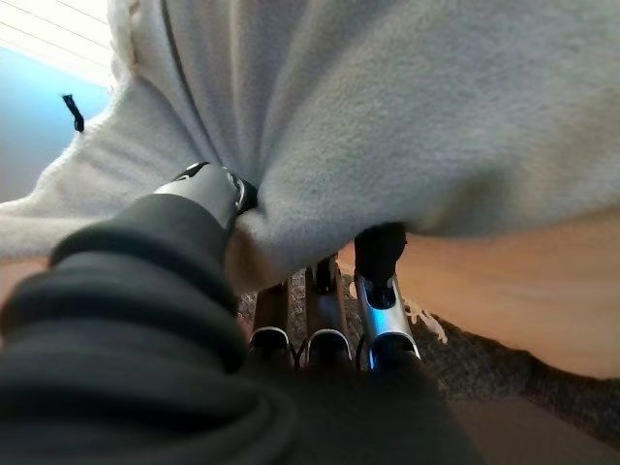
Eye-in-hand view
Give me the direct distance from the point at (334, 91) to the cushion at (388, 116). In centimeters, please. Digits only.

1.6

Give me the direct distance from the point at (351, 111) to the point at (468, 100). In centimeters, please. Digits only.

2.6

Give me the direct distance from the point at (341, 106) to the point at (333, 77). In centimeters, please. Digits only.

0.8

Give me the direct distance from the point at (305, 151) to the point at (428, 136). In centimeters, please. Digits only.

3.1

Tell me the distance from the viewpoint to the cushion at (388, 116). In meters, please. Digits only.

0.070

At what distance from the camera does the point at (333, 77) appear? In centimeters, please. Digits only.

7.4

